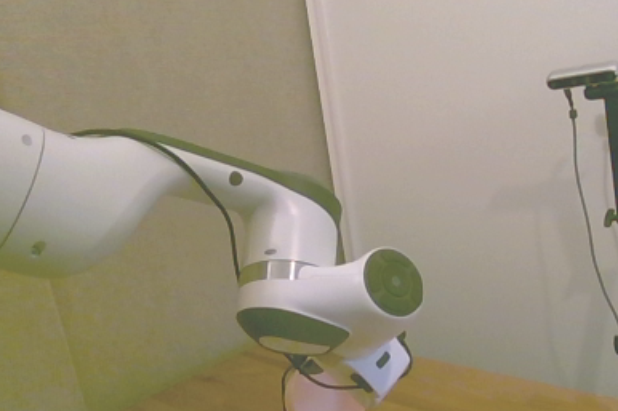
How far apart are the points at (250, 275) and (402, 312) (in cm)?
14.9
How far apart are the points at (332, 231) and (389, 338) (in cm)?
12.3
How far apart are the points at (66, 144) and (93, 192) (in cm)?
4.0
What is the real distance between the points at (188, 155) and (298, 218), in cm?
12.1
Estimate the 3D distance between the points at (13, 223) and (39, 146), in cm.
5.6
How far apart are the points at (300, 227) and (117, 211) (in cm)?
18.6
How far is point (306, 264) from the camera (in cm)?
59.9
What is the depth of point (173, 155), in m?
0.54
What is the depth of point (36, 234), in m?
0.43
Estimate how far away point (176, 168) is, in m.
0.53
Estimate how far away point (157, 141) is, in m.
0.53
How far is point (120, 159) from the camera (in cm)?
48.5
